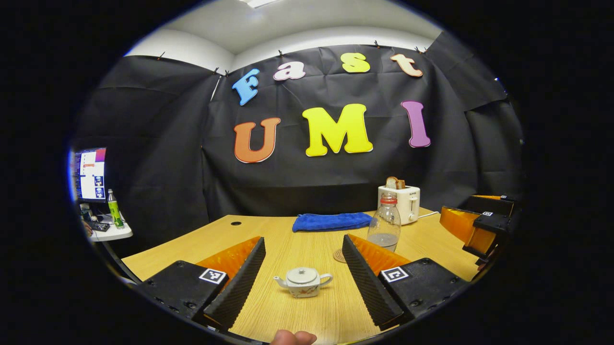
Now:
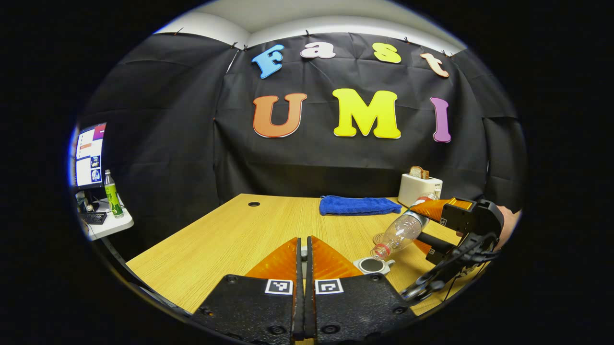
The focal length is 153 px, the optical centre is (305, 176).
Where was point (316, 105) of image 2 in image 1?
[288, 128]
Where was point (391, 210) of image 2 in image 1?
[365, 224]
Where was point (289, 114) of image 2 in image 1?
[265, 139]
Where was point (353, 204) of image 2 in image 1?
[325, 221]
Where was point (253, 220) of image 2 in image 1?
[231, 236]
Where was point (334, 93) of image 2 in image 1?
[303, 114]
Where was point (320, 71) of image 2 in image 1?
[291, 93]
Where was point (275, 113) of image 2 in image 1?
[252, 139]
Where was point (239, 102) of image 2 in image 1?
[222, 130]
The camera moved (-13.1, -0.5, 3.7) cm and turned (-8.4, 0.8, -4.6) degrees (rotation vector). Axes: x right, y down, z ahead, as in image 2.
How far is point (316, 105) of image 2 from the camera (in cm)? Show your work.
Same point in image 1: (288, 128)
Lens distortion: too large to triangulate
Depth by eye ≈ 71.3 cm
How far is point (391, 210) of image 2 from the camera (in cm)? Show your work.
Same point in image 1: (365, 224)
Lens distortion: too large to triangulate
Depth by eye ≈ 52.7 cm
